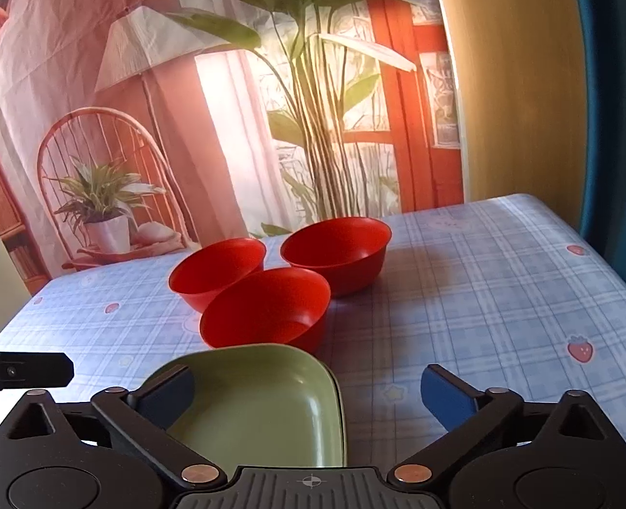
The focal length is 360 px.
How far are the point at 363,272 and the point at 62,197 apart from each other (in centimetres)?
74.1

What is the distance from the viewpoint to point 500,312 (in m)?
0.295

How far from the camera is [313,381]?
23.5 centimetres

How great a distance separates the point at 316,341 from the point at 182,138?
1.553 ft

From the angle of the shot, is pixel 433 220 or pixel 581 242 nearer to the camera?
pixel 581 242

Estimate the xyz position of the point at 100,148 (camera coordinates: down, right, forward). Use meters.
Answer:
(-0.220, -0.423, 0.616)

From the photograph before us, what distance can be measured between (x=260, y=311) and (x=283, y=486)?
298 mm

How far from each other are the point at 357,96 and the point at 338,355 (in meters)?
0.387

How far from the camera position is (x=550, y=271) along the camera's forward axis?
0.321m

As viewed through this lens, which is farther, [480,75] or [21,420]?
[480,75]

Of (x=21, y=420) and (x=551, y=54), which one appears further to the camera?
(x=551, y=54)

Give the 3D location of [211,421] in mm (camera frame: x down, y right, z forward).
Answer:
(122, -75, 240)

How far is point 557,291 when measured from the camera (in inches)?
11.57

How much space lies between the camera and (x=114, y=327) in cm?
42.1

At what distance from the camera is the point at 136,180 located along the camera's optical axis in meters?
0.644

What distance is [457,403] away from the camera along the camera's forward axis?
100 mm

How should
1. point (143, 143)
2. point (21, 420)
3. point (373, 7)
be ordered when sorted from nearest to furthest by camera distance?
point (21, 420) → point (373, 7) → point (143, 143)

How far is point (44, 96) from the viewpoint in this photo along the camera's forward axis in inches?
22.26

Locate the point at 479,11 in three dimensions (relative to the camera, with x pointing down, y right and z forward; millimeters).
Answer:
(-410, 274, 454)

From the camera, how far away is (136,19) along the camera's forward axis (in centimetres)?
47.4

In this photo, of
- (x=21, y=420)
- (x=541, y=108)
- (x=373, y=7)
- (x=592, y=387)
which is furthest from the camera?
(x=541, y=108)

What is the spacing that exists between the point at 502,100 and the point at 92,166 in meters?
0.798

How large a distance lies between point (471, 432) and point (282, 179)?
0.569 meters
